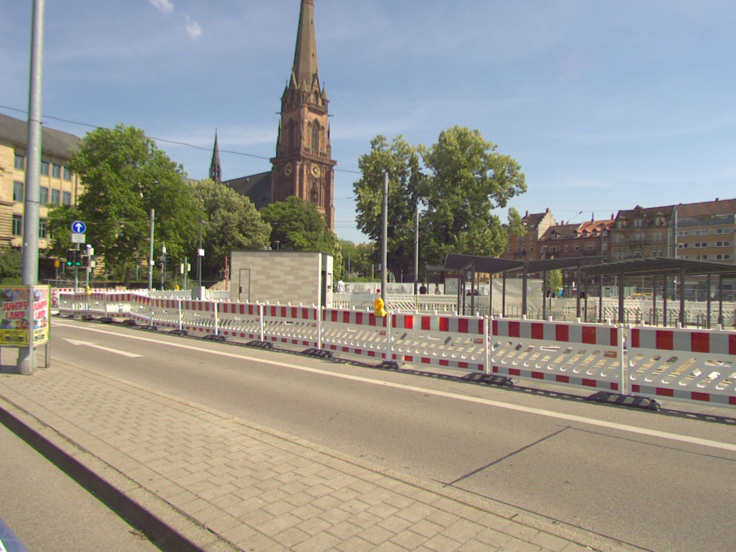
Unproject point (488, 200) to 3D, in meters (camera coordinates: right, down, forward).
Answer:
(14.16, -8.58, 57.80)

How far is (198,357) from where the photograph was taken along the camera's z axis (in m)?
10.2

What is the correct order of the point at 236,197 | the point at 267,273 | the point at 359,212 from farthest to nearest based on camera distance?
the point at 236,197 > the point at 359,212 > the point at 267,273

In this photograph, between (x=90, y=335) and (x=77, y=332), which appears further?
(x=77, y=332)

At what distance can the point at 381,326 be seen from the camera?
9.91m

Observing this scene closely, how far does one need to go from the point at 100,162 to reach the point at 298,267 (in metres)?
53.3

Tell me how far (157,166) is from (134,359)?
6108 cm

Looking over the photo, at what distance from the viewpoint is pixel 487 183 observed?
180 ft

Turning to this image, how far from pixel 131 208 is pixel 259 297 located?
45.6 metres

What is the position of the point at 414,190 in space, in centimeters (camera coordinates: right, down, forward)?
(601, -1067, 6341)

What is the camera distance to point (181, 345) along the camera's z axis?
12.5 m

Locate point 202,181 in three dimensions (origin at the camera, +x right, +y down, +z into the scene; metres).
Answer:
(-23.61, -13.10, 71.37)

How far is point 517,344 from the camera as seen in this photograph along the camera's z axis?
15.1 meters

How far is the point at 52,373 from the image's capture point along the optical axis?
7.16 metres

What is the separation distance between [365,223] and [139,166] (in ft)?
96.7

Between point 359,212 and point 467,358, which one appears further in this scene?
point 359,212

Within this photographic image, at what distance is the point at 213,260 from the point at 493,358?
64.2 metres

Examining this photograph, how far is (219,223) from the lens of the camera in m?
67.9

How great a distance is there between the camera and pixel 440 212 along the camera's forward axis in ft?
179

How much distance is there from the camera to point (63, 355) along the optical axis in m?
10.1

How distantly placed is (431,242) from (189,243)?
30.9 meters

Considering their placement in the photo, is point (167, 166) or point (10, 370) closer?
point (10, 370)

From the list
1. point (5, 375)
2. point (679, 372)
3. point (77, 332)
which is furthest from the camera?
point (77, 332)
